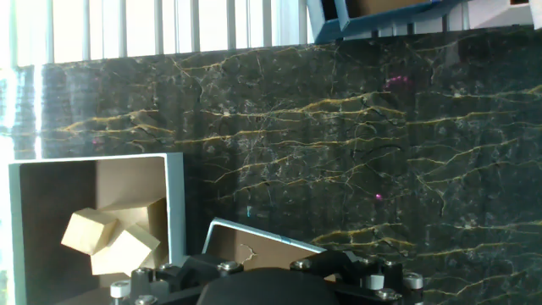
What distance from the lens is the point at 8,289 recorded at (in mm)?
422

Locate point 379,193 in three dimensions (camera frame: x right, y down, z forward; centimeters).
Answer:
(12.0, 5.0, 43.1)

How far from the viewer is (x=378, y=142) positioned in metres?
0.431

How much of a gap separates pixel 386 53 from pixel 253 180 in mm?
206

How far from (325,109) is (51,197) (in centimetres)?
31.1

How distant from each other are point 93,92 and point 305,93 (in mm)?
233

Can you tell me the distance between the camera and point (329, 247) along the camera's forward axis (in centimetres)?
43.0

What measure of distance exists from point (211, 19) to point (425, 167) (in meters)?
0.292

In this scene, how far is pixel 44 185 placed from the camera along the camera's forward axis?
398 mm

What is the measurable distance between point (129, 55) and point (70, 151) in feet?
0.406

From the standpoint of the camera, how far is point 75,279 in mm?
419

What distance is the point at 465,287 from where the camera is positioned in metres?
0.434

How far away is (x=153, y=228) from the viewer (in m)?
0.373

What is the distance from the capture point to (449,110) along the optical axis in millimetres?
433

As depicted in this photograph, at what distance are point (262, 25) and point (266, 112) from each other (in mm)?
97

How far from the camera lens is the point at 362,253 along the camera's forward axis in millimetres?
429

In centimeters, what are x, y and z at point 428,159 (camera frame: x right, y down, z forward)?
(17.4, 1.2, 43.2)

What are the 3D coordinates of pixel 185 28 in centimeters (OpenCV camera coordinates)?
(-9.8, -13.4, 42.6)
